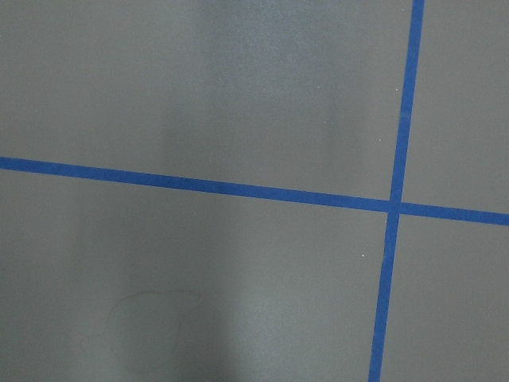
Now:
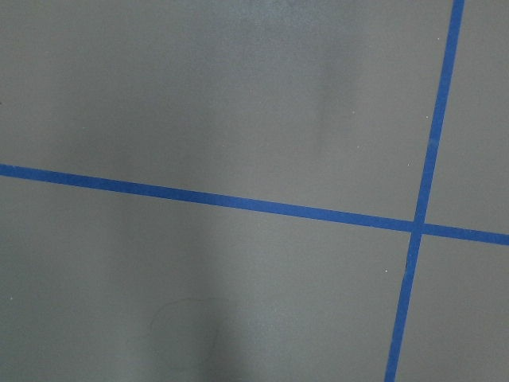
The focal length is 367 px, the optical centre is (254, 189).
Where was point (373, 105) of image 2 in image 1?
[340, 80]
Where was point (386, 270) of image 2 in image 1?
[363, 254]
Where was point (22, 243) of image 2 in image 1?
out of view
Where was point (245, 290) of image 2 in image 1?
[213, 279]
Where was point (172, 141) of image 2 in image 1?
[132, 122]
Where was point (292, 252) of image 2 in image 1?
[262, 237]
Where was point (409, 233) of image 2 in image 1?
[385, 213]
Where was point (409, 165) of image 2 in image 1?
[382, 140]
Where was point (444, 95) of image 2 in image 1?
[414, 68]
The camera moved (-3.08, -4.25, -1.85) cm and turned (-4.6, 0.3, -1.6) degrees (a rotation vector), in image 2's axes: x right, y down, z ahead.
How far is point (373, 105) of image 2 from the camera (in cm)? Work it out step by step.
In image 1: (340, 80)
Lens distortion: small
With the camera's turn undone = (340, 80) rotated by (4.6, -0.3, 1.6) degrees = (344, 50)
Parallax in y = 50 - 105 = -55 px
Pixels from centre = 50 - 189 = -139 px
Depth = (focal length * move down - pixels from centre * move ahead) / parallax = (367 * (-4.25) - (-139) * (-1.85)) / (-55) = (-1559.75 - 257.15) / (-55) = -1816.9 / (-55) = 33.0 cm
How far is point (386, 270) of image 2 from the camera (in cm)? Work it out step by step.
In image 1: (363, 254)
Lens distortion: small
With the camera's turn undone = (363, 254) rotated by (4.6, -0.3, 1.6) degrees = (358, 227)
Parallax in y = 227 - 270 = -43 px
Pixels from centre = 227 - 189 = 38 px
Depth = (focal length * move down - pixels from centre * move ahead) / parallax = (367 * (-4.25) - 38 * (-1.85)) / (-43) = (-1559.75 - (-70.3)) / (-43) = -1489.45 / (-43) = 34.6 cm
